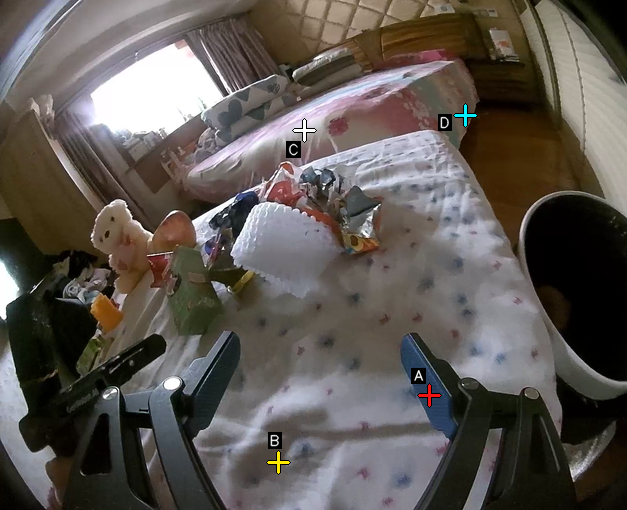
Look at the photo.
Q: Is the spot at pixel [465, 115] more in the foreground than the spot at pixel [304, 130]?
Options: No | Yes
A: No
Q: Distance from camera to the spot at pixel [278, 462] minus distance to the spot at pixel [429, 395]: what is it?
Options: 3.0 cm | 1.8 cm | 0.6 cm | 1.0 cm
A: 3.0 cm
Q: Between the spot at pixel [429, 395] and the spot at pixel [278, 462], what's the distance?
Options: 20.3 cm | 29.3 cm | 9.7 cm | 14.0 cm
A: 9.7 cm
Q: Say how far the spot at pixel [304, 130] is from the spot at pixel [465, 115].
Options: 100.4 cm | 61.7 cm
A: 100.4 cm
